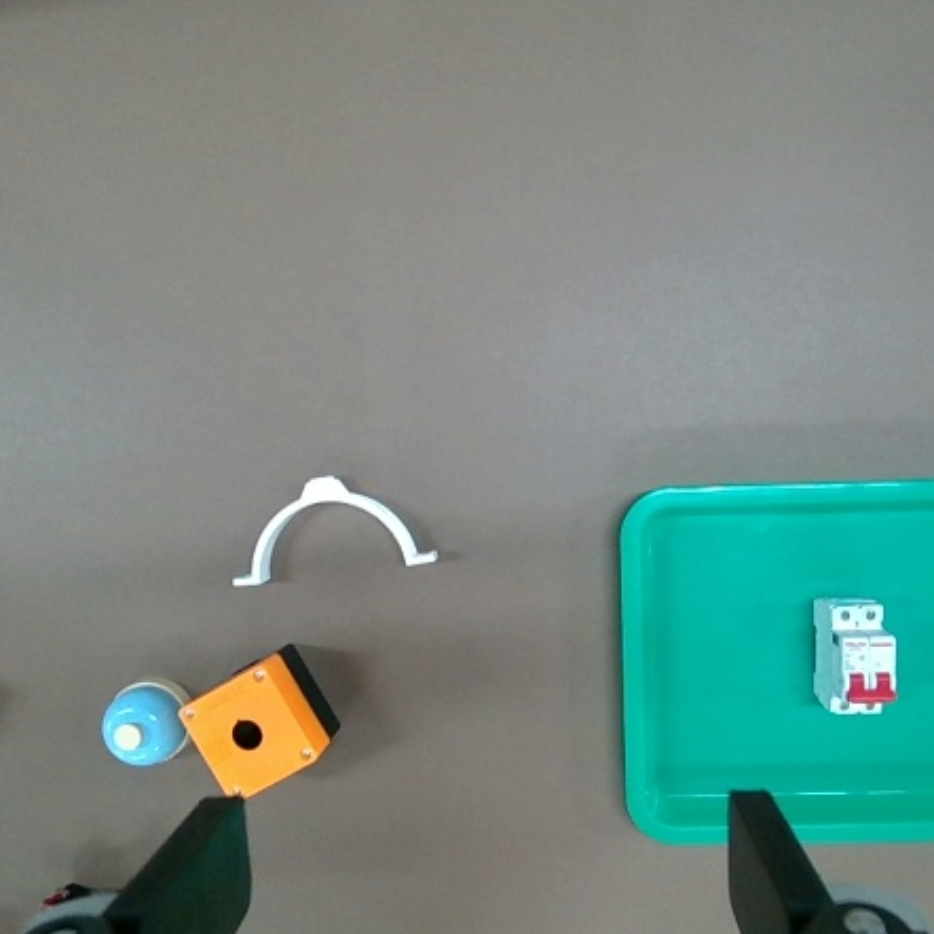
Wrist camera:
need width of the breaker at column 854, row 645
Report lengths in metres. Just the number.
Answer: 0.056
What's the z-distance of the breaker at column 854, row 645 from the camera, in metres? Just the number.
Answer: 0.546
